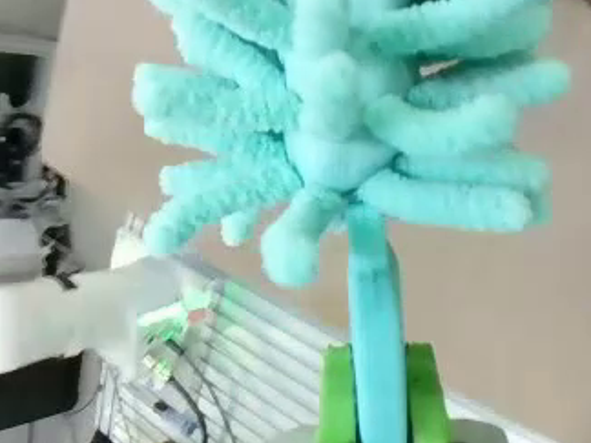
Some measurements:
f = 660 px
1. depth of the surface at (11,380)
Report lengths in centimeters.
220.0 centimeters
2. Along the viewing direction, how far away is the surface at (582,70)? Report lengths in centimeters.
51.4 centimeters
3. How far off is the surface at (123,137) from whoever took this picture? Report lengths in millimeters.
889 millimeters
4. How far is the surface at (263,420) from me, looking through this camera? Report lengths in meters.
0.942 meters
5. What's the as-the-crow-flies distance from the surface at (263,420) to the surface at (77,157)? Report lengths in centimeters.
48.2 centimeters
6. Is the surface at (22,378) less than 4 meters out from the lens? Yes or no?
yes
